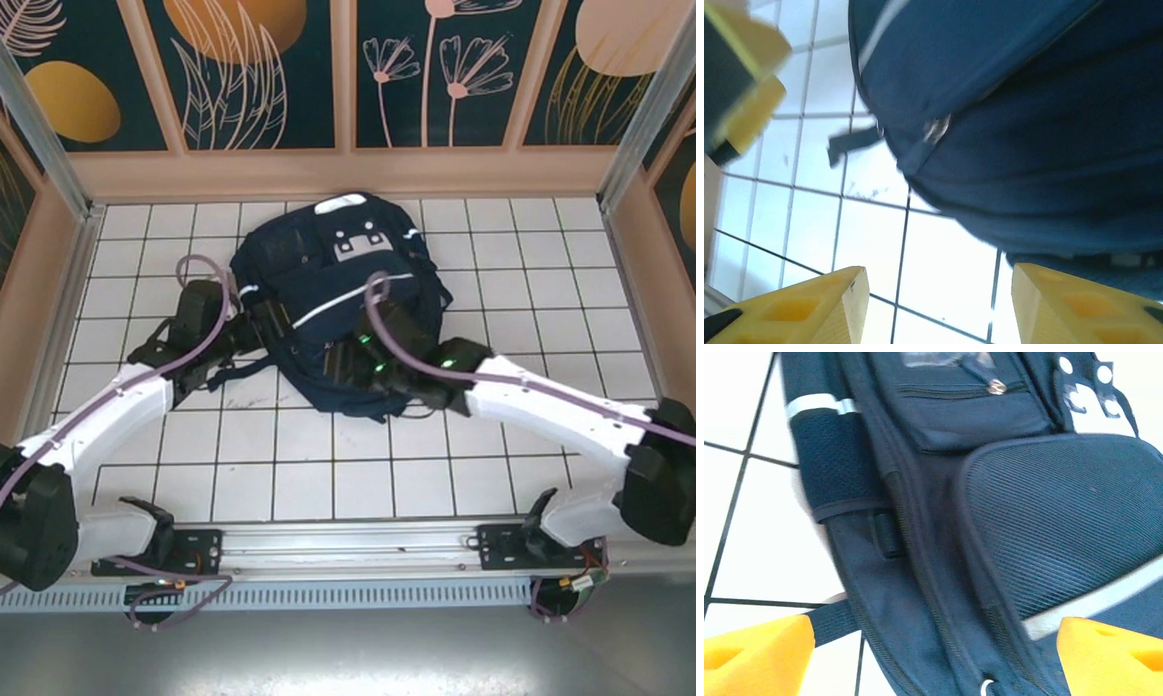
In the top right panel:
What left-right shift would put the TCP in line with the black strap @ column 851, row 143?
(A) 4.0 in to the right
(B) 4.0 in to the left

B

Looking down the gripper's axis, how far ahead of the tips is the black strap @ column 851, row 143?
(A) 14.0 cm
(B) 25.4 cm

B

